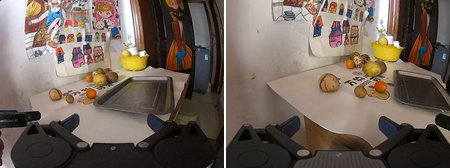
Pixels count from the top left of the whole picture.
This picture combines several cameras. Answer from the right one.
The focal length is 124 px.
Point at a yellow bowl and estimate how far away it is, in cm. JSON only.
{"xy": [387, 51], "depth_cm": 62.3}
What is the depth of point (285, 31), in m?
0.311
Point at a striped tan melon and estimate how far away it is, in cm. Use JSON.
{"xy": [329, 82], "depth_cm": 28.2}
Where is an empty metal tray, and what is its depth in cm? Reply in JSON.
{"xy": [421, 90], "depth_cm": 34.4}
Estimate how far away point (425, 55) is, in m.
1.128
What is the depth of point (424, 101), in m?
0.282
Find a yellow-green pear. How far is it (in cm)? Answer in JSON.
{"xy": [371, 69], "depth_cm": 39.4}
